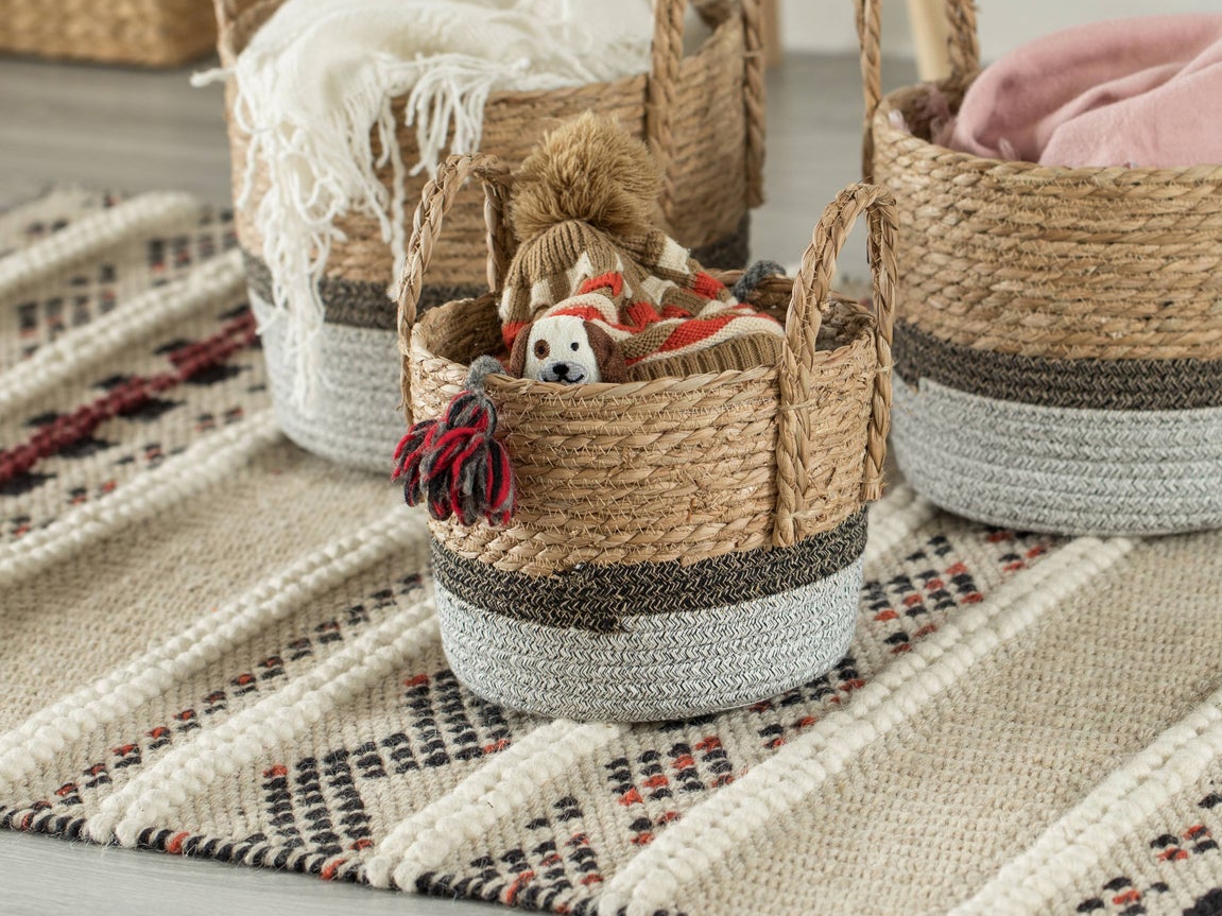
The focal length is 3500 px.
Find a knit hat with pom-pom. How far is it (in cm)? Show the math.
Location: (620, 262)
Endpoints: (525, 161), (724, 369)
Size in pixels = √((724 − 525)² + (369 − 161)²) = 288 px
Real size ≈ 15.2 cm
Distance from the camera = focal length × real size ÷ size in pixels = 3500 × 15.2 ÷ 288 = 184.7 cm
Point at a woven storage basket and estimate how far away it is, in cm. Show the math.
Location: (654, 108)
Endpoints: (254, 283), (759, 17)
Size in pixels = √((759 − 254)² + (283 − 17)²) = 571 px
Real size ≈ 33.8 cm
Distance from the camera = focal length × real size ÷ size in pixels = 3500 × 33.8 ÷ 571 = 207.2 cm
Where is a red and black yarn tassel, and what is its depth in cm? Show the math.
Location: (459, 459)
Endpoints: (454, 520), (476, 358)
Size in pixels = √((476 − 454)² + (520 − 358)²) = 163 px
Real size ≈ 8.0 cm
Distance from the camera = focal length × real size ÷ size in pixels = 3500 × 8.0 ÷ 163 = 171.8 cm
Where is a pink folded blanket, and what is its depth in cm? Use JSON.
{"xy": [1134, 94], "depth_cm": 199.3}
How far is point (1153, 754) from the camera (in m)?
1.744
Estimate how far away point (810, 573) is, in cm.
178.9
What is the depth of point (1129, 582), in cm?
193.4
